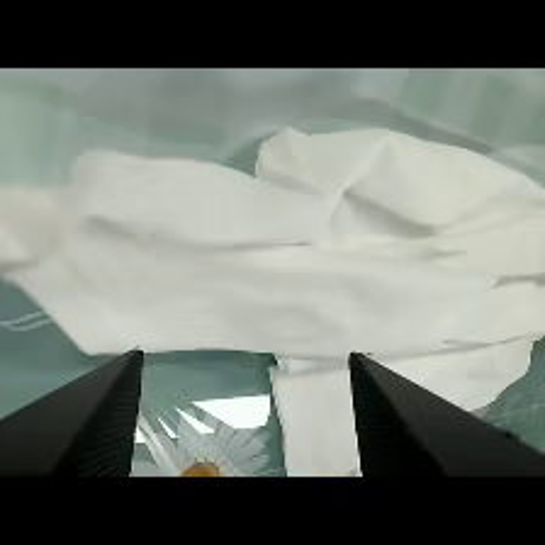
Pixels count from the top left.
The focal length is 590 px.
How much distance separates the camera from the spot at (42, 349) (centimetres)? It's about 25.9 centimetres away.
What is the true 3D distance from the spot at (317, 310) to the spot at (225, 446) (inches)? About 4.0 inches apart.
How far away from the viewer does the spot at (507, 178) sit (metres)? 0.457 metres.
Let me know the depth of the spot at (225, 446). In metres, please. 0.361 metres or so.
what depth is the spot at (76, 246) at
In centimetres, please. Roughly 25.2 centimetres.
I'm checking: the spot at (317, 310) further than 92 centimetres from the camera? no
